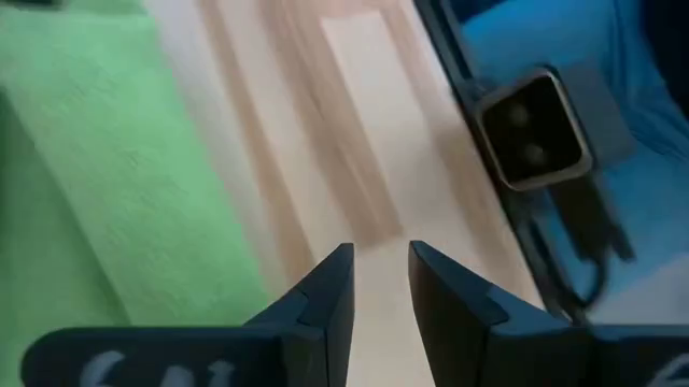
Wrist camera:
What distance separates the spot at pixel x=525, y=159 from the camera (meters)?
0.157 meters
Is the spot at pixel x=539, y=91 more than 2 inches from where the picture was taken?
yes
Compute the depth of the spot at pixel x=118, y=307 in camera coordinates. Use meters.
0.126 meters
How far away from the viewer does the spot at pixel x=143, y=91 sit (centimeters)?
14.2 centimeters
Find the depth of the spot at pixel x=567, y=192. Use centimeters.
18.0 centimeters
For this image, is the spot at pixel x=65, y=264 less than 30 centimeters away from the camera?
yes
